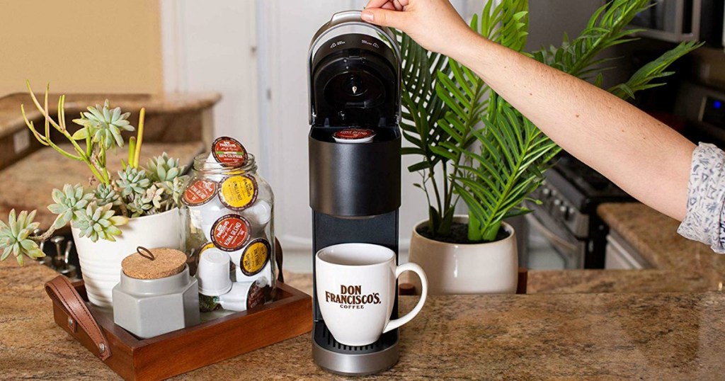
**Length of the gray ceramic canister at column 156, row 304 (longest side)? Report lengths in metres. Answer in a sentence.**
I'd say 0.10 metres.

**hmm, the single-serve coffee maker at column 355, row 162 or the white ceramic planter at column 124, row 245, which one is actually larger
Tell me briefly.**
The single-serve coffee maker, by longest dimension.

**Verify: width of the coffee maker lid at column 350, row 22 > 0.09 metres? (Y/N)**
Y.

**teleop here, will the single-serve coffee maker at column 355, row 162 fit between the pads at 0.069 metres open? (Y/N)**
N.

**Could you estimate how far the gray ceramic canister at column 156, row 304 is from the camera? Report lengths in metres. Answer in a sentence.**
It's roughly 1.46 metres from the lens.

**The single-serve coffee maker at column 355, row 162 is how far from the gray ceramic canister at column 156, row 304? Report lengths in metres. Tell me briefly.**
0.30 metres or so.

